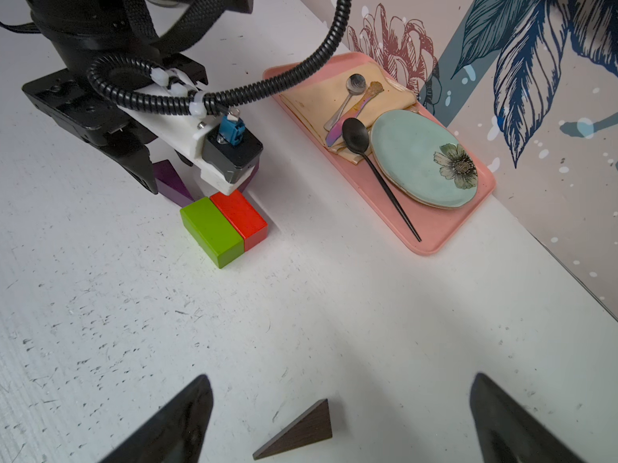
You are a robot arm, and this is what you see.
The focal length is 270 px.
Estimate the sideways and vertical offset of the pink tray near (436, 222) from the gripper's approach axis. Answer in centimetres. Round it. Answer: 14 to the right; 8 down
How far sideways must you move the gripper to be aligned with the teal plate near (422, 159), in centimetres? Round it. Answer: 13 to the right
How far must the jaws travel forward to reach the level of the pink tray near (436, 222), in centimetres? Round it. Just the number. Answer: 31
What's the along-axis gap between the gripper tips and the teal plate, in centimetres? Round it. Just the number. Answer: 40
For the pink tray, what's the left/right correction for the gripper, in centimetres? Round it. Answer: 14 to the right
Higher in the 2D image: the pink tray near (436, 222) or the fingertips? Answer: the pink tray near (436, 222)
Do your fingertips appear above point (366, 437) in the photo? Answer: yes
